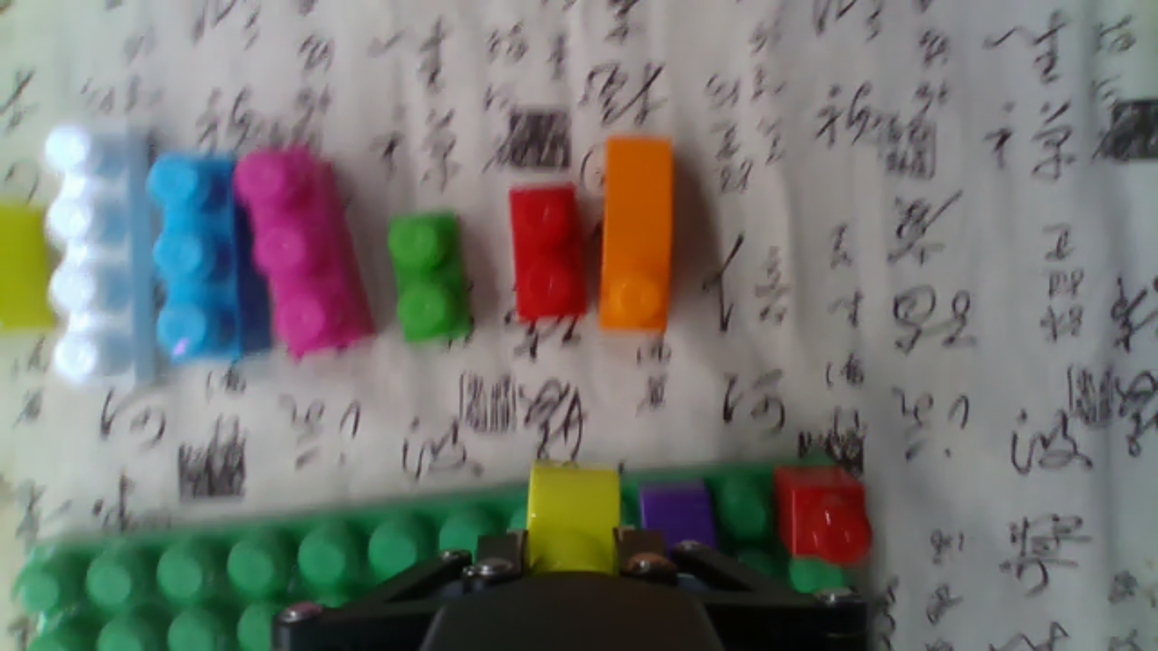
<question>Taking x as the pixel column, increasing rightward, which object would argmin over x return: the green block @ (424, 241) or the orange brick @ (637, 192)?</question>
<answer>the green block</answer>
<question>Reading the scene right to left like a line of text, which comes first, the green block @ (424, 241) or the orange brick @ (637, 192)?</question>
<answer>the orange brick</answer>
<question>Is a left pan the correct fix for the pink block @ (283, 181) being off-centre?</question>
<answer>yes</answer>
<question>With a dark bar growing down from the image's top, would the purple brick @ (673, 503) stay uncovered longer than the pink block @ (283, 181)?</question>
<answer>yes</answer>
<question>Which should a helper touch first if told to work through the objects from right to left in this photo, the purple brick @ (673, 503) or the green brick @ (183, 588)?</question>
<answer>the purple brick</answer>
